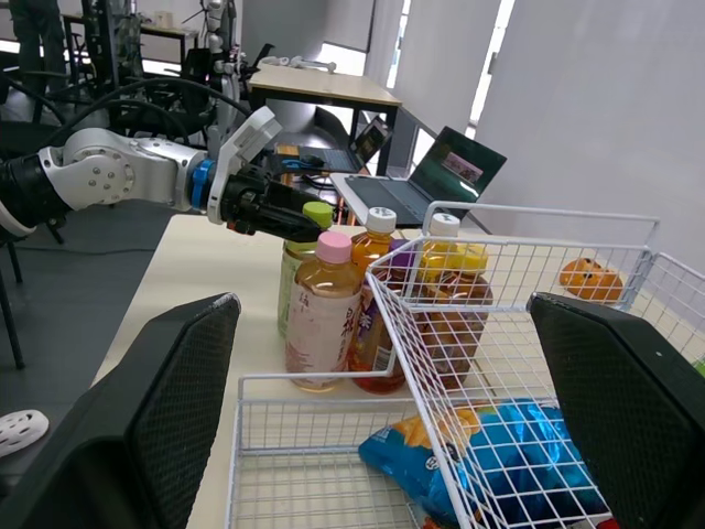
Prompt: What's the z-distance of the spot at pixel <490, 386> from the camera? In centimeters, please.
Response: Roughly 45.4 cm.

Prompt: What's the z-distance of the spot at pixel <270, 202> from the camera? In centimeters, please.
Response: Roughly 42.6 cm.

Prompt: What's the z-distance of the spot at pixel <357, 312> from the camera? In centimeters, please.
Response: Roughly 40.6 cm.

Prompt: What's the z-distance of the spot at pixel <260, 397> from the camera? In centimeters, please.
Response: Roughly 41.3 cm.

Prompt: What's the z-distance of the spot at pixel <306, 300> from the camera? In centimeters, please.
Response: Roughly 38.7 cm.

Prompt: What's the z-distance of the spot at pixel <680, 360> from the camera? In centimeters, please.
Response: Roughly 6.6 cm.

